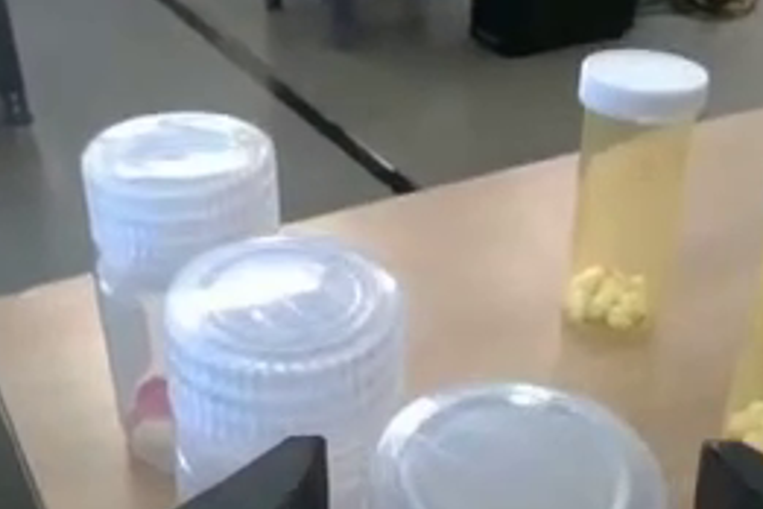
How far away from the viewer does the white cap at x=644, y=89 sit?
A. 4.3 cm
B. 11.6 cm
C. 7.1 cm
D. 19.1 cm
D
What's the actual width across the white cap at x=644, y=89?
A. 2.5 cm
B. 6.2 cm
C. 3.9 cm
A
